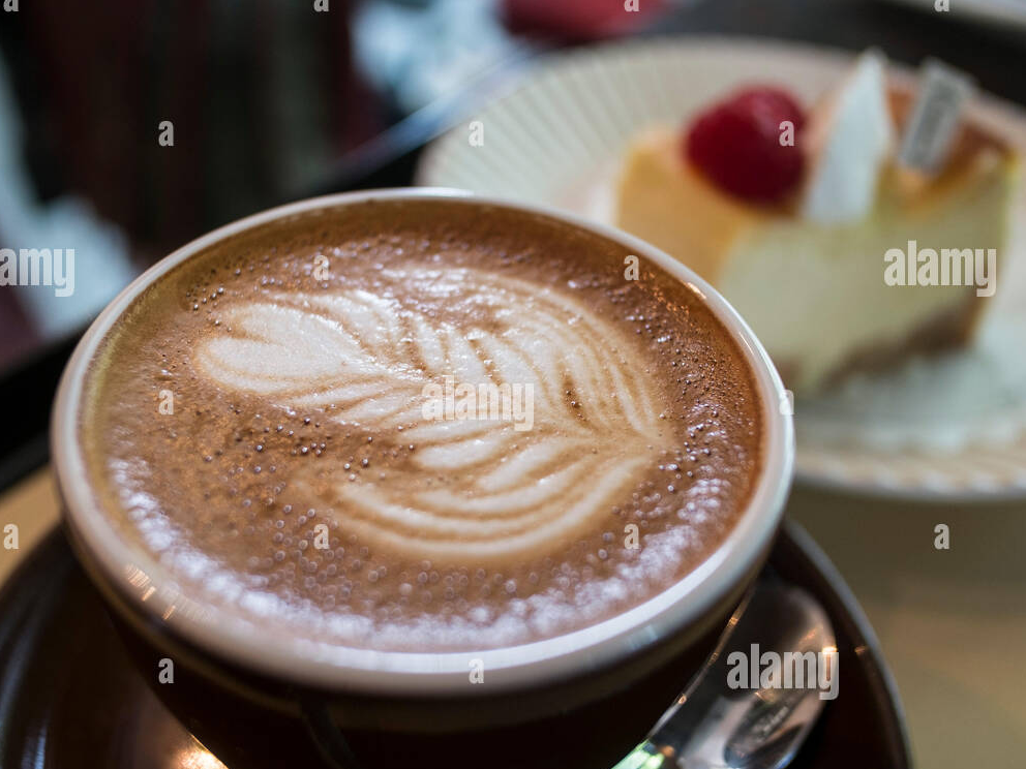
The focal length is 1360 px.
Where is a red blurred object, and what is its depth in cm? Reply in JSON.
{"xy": [748, 144], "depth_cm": 32.8}
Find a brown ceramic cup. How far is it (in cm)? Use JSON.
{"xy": [418, 700], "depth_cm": 16.3}
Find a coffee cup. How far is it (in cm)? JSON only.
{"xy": [412, 506], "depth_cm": 18.4}
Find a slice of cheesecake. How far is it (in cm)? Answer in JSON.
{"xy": [837, 262], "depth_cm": 34.6}
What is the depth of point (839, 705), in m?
0.211
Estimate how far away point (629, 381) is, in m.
0.205
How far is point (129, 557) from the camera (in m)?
0.171
